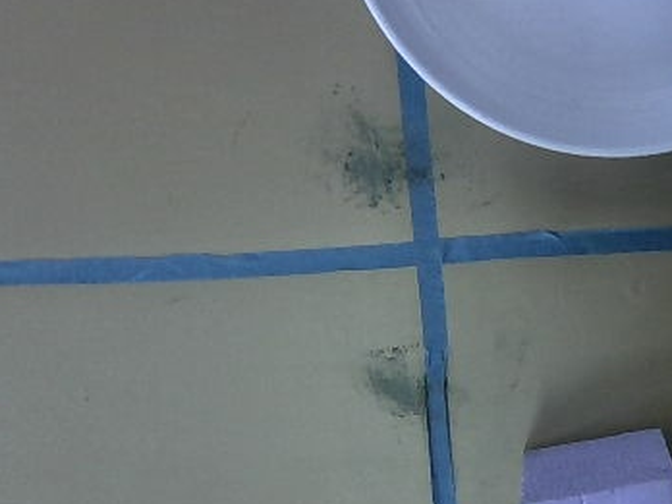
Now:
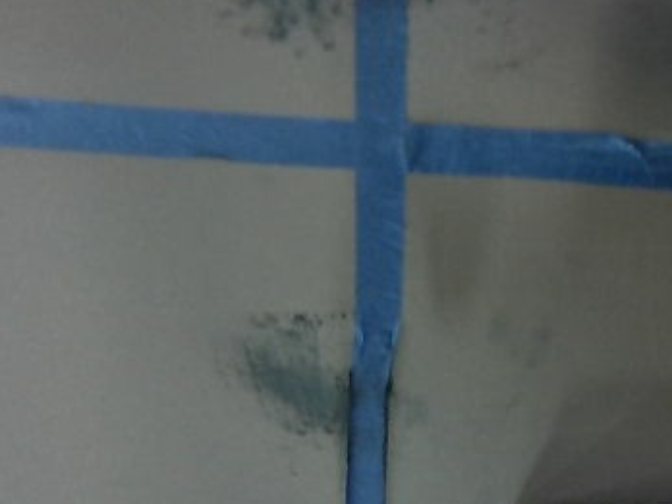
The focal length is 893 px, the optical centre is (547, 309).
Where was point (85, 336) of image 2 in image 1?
[284, 374]
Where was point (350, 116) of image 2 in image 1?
[411, 240]
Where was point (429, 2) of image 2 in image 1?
[443, 179]
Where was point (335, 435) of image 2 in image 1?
[419, 415]
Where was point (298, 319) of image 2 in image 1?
[394, 350]
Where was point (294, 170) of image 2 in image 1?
[386, 271]
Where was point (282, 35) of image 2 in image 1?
[375, 205]
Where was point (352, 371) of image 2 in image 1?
[425, 376]
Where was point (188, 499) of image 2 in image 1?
[341, 465]
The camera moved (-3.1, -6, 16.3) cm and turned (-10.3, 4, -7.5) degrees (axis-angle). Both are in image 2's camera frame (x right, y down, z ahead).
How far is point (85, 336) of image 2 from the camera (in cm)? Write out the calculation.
In image 1: (284, 374)
Lens distortion: small
Without the rotation = (284, 374) rotated by (10.3, -4, 7.5) degrees = (217, 173)
Shift in y = 173 - 336 = -163 px
Pixels from centre = 173 - 309 = -136 px
Depth = (focal length * move down - pixels from centre * move ahead) / shift = (893 * (-6) - (-136) * 16.3) / (-163) = (-5358 - (-2216.8)) / (-163) = -3141.2 / (-163) = 19.3 cm
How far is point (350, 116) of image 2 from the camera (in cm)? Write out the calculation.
In image 1: (411, 240)
Lens distortion: small
Without the rotation = (411, 240) rotated by (10.3, -4, 7.5) degrees = (362, 50)
Shift in y = 50 - 116 = -66 px
Pixels from centre = 50 - 309 = -259 px
Depth = (focal length * move down - pixels from centre * move ahead) / shift = (893 * (-6) - (-259) * 16.3) / (-66) = (-5358 - (-4221.7)) / (-66) = -1136.3 / (-66) = 17.2 cm
